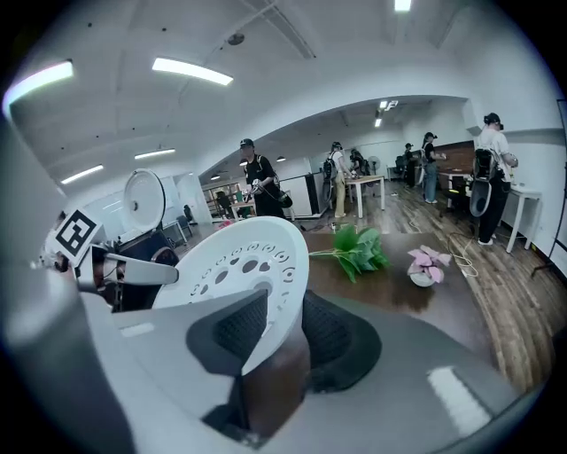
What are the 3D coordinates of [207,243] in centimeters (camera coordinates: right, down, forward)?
(-11.2, 2.5, 17.4)

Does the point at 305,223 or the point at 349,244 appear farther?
the point at 305,223

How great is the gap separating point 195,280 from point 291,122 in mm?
3104

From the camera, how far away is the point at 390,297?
0.677 feet

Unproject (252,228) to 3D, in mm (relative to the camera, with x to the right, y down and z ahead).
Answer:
(-43, 3, 168)

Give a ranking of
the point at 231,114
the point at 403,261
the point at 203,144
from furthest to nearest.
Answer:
the point at 203,144
the point at 231,114
the point at 403,261

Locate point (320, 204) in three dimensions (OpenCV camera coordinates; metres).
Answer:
(0.772, -0.480, 2.944)

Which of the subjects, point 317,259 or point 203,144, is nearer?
point 317,259

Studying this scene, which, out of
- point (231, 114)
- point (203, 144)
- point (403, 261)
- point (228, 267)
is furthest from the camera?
point (203, 144)

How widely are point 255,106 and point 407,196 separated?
458.2 centimetres

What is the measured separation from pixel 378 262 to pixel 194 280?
37.3 centimetres

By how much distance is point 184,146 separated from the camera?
4.157m

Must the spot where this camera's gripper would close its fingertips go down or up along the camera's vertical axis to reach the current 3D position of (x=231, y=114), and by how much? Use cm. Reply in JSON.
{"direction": "up", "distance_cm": 301.5}

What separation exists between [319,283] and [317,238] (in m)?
0.230

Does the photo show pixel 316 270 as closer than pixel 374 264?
No

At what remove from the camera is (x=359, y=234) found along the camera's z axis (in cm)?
34.0

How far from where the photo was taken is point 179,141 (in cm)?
371.4

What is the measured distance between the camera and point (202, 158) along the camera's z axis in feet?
13.608

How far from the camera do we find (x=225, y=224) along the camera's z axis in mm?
546

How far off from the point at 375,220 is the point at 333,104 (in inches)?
88.21

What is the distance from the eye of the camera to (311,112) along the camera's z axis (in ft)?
6.818

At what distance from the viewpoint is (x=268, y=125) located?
8.482 feet

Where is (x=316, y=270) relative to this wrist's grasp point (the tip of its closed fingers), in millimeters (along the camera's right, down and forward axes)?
(90, 69, 239)

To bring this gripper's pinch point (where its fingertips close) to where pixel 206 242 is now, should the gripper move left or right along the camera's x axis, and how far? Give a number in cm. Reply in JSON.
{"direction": "left", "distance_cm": 10.6}

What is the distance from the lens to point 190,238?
393.9 cm

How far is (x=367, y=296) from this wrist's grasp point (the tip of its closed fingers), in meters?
0.229

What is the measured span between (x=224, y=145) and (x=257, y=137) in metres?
1.306
